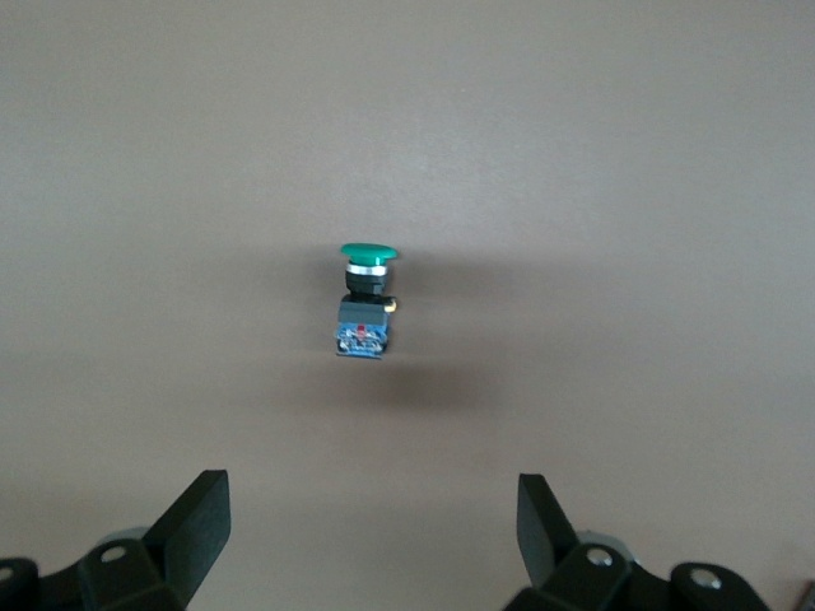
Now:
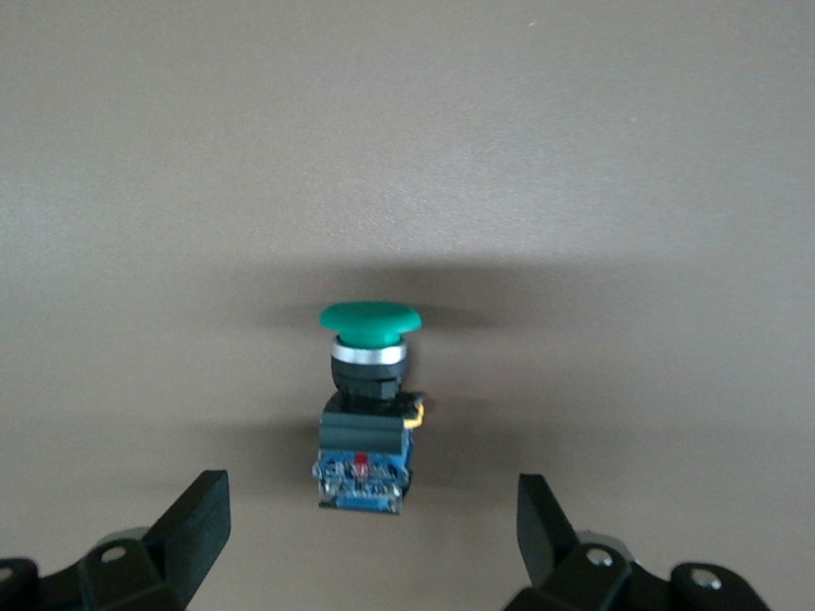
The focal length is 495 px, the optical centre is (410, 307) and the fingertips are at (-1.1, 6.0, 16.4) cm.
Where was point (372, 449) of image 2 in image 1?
[367, 322]
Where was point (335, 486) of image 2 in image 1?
[346, 343]
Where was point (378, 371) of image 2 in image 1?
[372, 278]
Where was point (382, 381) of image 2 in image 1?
[374, 284]
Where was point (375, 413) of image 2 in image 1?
[369, 302]
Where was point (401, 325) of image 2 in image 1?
[385, 254]
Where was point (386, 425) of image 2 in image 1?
[375, 309]
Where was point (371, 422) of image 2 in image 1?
[367, 307]
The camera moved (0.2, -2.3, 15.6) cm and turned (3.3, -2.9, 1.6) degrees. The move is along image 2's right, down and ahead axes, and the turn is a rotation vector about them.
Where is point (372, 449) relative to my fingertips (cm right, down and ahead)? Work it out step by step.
Same point in image 1: (367, 322)
Lens distortion: small
Corrected for the turn = (367, 322) rotated by (-3.3, 2.9, -1.6) degrees = (393, 351)
Parallax in y = 351 - 449 = -98 px
Pixels from centre = 351 - 307 = 44 px
Depth = (focal length × move down - pixels from centre × move ahead) / parallax = (495 × (-2.3) - 44 × 15.6) / (-98) = (-1138.5 - 686.4) / (-98) = -1824.9 / (-98) = 18.6 cm
Right of the camera = (x - centre x) × depth / focal length = (372 - 410) × 18.6 / 495 = -1.4 cm
Down from the camera = (y - centre y) × depth / focal length = (449 - 307) × 18.6 / 495 = 5.3 cm
Offset = (right, down, depth) - fingertips = (-1.4, 5.3, 18.6) - (-1.1, 6.0, 16.4) = (-0.3, -0.7, 2.2) cm
Is that point where the fingertips would close? no
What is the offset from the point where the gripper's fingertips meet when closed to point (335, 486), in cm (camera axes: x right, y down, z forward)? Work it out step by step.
Same point in image 1: (346, 343)
Lens distortion: small
Corrected for the turn = (346, 343) rotated by (-3.3, 2.9, -1.6) degrees = (372, 373)
Parallax in y = 373 - 486 = -113 px
Pixels from centre = 373 - 307 = 66 px
Depth = (focal length × move down - pixels from centre × move ahead) / parallax = (495 × (-2.3) - 66 × 15.6) / (-113) = (-1138.5 - 1029.6) / (-113) = -2168.1 / (-113) = 19.2 cm
Right of the camera = (x - centre x) × depth / focal length = (335 - 410) × 19.2 / 495 = -2.9 cm
Down from the camera = (y - centre y) × depth / focal length = (486 - 307) × 19.2 / 495 = 6.9 cm
Offset = (right, down, depth) - fingertips = (-2.9, 6.9, 19.2) - (-1.1, 6.0, 16.4) = (-1.8, 0.9, 2.8) cm
Is that point where the fingertips would close? no
